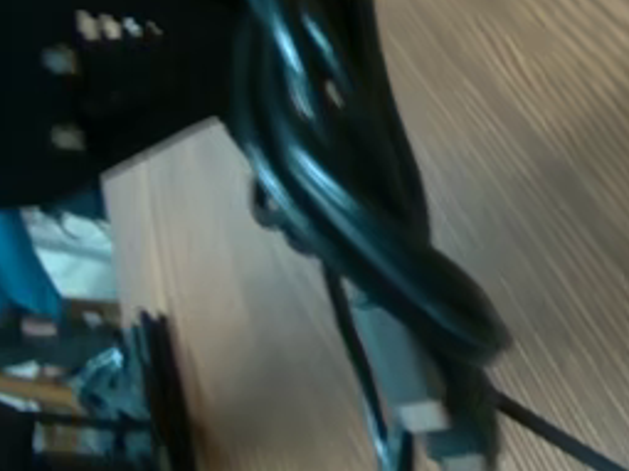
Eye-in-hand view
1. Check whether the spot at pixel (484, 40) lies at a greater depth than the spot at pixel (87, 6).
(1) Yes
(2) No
1
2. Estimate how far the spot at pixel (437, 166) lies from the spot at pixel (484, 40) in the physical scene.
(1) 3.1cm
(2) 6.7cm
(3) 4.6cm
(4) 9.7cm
2
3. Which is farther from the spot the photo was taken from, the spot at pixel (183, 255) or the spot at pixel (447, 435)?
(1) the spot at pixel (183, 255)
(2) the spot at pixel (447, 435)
1
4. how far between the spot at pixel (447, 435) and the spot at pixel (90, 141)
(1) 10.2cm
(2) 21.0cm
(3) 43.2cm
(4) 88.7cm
1
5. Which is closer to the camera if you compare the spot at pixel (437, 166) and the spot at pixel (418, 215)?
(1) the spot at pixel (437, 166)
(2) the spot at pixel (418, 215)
2
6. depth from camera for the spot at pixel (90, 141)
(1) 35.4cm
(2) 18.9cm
2
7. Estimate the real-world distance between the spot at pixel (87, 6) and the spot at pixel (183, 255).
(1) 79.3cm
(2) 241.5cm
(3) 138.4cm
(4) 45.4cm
4
